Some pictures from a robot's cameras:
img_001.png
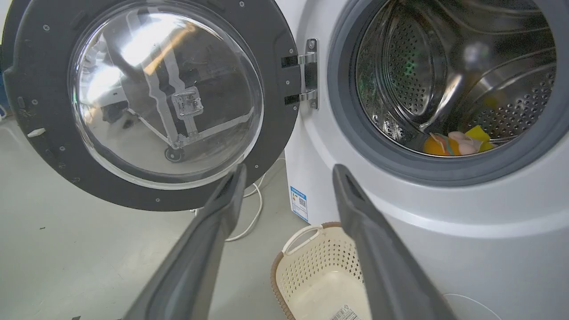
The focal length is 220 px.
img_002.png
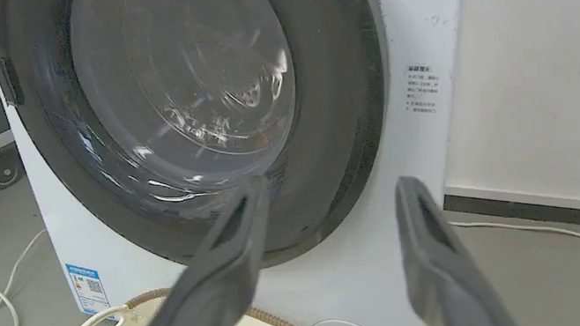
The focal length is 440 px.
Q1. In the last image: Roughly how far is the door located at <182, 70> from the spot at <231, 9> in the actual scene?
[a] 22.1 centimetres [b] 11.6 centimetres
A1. b

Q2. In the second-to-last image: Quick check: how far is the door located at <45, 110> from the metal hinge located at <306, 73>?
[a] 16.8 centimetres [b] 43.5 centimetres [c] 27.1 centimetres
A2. b

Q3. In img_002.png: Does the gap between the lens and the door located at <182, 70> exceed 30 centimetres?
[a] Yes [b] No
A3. a

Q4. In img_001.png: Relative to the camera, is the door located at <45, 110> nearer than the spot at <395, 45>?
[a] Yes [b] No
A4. a

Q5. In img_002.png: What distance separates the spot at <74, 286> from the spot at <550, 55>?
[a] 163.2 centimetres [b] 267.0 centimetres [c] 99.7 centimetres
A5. c

